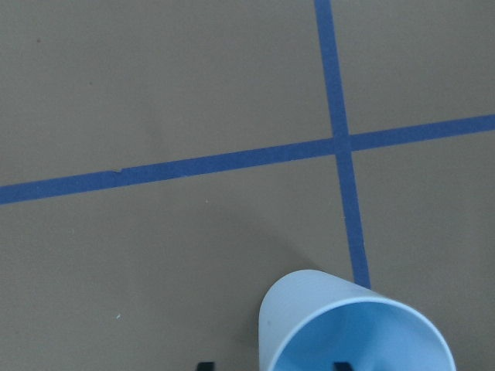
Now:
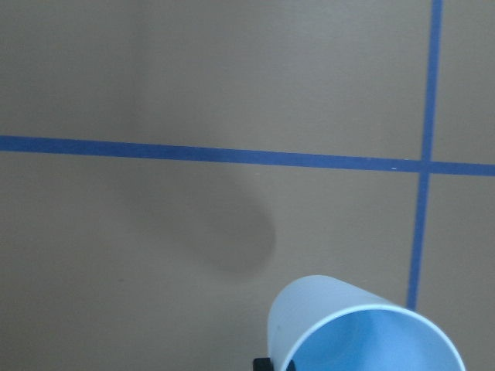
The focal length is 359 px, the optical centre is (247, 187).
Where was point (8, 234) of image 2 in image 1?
[493, 216]
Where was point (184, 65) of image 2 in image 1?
out of view
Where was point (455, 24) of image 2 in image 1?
out of view
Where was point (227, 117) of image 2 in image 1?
out of view
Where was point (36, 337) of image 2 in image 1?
out of view
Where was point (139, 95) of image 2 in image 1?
out of view
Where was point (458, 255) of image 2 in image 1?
out of view
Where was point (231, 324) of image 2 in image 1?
out of view
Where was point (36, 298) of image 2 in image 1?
out of view
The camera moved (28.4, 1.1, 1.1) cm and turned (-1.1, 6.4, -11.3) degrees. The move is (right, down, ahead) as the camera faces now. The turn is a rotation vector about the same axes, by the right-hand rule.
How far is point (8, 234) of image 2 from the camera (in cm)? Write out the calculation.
Same point in image 1: (493, 216)
Lens distortion: small
Corrected for the turn = (493, 216) rotated by (1.1, -6.4, 11.3) degrees = (429, 248)
Disparity in x = 429 - 8 = 421 px
Pixels from centre = 429 - 247 = 182 px
Depth = (focal length * move right - pixels from centre * move ahead) / disparity = (359 * 28.4 - 182 * 1.1) / 421 = (10195.6 - 200.2) / 421 = 9995.4 / 421 = 23.7 cm
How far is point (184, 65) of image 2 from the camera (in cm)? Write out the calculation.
Same point in image 1: out of view, so can't triangulate
Depth ≈ 25.0 cm
